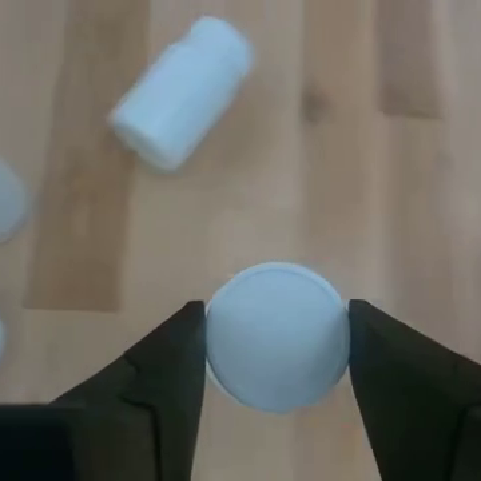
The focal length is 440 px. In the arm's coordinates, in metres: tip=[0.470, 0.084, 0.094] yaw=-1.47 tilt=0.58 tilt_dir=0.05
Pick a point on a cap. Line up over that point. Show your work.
Cap: pixel (277, 311)
Where the gripper would land: (277, 317)
Error right in the picture ~ -0.001 m
Error up in the picture ~ 0.000 m
Picture right, in the arm's axes = (cos(yaw), sin(yaw)) = (cos(-1.47), sin(-1.47)) = (0.101, -0.995)
Picture up, in the arm's axes = (-sin(yaw), cos(yaw)) = (0.995, 0.101)
Move = error right * picture right + error up * picture up = -0.001 * (0.101, -0.995) + 0.000 * (0.995, 0.101) = (0.000, 0.001) m
Goal = tip + move = (0.470, 0.084) + (0.000, 0.001) = (0.470, 0.085) m
Distance to move = sqrt(0.000**2 + 0.001**2) = 0.001 m
Already lined up (within 0.02 m)? 0.001 < 0.02, so yes
